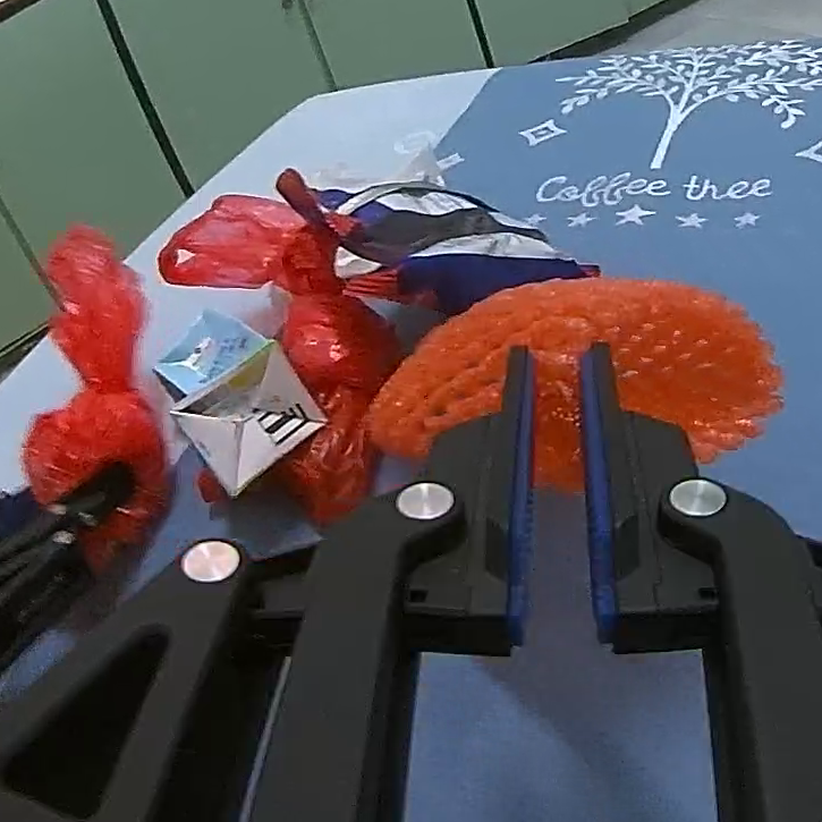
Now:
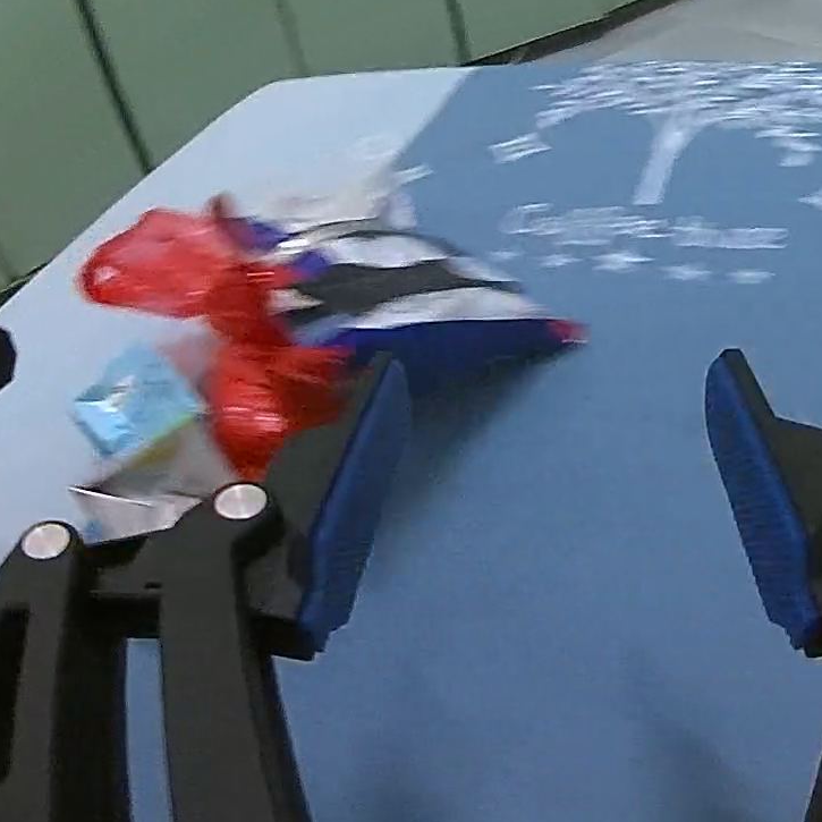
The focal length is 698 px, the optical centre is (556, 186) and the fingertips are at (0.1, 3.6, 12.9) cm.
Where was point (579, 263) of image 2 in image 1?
[597, 220]
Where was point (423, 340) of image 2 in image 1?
[458, 269]
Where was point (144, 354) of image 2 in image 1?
[220, 319]
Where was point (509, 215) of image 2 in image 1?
[536, 189]
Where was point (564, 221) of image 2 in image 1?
[583, 189]
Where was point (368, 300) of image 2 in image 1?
[416, 241]
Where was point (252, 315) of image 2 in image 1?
[317, 269]
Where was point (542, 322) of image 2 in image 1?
[560, 262]
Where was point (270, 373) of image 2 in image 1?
[335, 313]
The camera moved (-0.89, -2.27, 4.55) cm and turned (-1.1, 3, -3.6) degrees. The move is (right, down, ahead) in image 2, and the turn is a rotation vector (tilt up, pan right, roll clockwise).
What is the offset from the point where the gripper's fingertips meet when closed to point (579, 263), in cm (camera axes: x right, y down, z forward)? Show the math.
Same point in image 1: (597, 220)
Lens distortion: small
With the camera's turn undone = (597, 220) rotated by (1.1, -3, 3.6) degrees = (559, 208)
Parallax in y = 208 - 263 = -55 px
Pixels from centre = 208 - 186 = 22 px
Depth = (focal length * move down - pixels from centre * move ahead) / parallax = (698 * (-2.27) - 22 * 4.55) / (-55) = (-1584.46 - 100.1) / (-55) = -1684.56 / (-55) = 30.6 cm
Right of the camera = (x - centre x) * depth / focal length = (579 - 556) * 30.6 / 698 = 1.0 cm
Down from the camera = (y - centre y) * depth / focal length = (263 - 186) * 30.6 / 698 = 3.4 cm
Offset = (right, down, depth) - fingertips = (1.0, 3.4, 30.6) - (0.1, 3.6, 12.9) = (0.9, -0.2, 17.7) cm
Between the fingers? no
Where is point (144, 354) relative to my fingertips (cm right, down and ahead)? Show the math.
Same point in image 1: (220, 319)
Lens distortion: too large to triangulate
Depth: about 24.5 cm
Right of the camera: about -16.9 cm
Down from the camera: about 6.9 cm
Offset = (right, down, depth) - fingertips = (-16.9, 6.9, 24.5) - (0.1, 3.6, 12.9) = (-17.0, 3.3, 11.6) cm
Between the fingers? no
